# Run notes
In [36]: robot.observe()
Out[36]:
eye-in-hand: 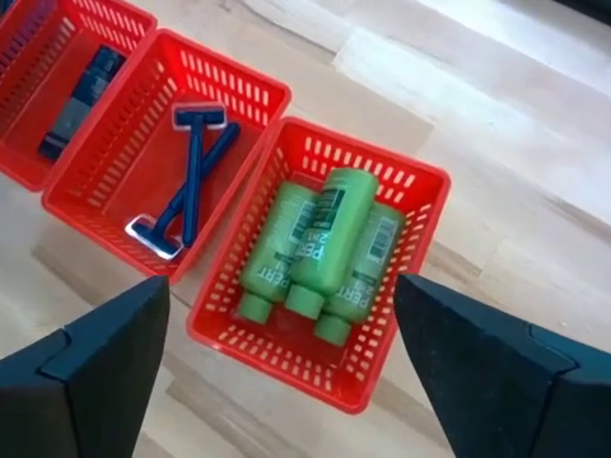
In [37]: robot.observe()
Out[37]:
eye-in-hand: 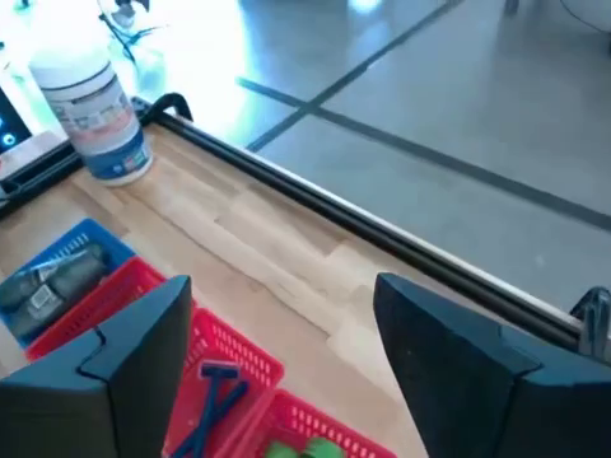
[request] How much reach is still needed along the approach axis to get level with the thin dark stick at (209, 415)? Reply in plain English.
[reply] About 208mm, forward only.
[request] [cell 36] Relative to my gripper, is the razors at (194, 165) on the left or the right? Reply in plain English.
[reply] Left.
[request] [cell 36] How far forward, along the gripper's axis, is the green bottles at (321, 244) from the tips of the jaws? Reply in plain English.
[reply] 140mm along the approach axis.
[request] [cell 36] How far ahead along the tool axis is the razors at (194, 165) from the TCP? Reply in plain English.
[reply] 206mm in the pointing direction.
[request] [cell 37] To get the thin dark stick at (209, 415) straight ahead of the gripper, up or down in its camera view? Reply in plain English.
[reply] Camera frame says down.
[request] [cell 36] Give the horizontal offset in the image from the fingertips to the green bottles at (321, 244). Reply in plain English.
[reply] About 31mm right, I think.
